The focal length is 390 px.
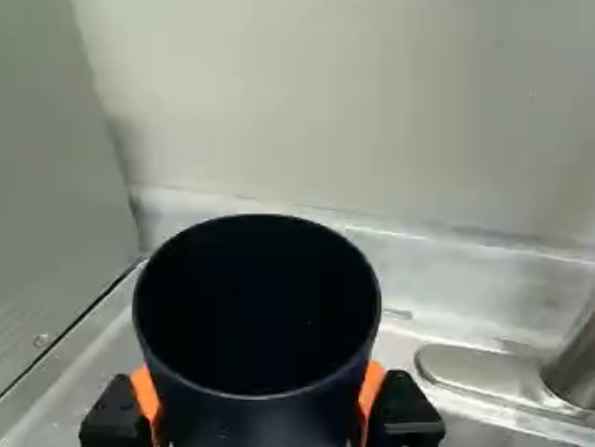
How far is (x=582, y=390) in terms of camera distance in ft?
1.08

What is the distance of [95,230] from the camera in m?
0.41

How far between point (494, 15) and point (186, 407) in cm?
37.2

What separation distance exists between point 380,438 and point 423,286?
1.132 ft

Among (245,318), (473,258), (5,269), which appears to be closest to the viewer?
(245,318)

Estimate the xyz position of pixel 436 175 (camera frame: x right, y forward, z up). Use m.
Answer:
(0.135, 0.417, 0.044)

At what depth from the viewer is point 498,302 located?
1.408 ft

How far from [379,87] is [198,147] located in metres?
0.21

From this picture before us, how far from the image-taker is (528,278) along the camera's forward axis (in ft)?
1.35

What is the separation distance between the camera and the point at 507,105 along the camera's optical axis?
0.37 m

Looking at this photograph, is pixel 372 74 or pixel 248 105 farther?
pixel 248 105

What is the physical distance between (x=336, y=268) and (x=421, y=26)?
0.30 metres

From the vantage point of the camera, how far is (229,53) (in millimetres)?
413

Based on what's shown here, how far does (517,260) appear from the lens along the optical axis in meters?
0.41

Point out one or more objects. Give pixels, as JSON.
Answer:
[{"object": "clear tray", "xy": [22, 441]}]

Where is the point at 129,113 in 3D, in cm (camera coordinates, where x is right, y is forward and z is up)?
(-20.4, 47.7, 13.1)

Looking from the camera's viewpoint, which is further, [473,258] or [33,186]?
[473,258]

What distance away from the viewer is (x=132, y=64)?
446mm
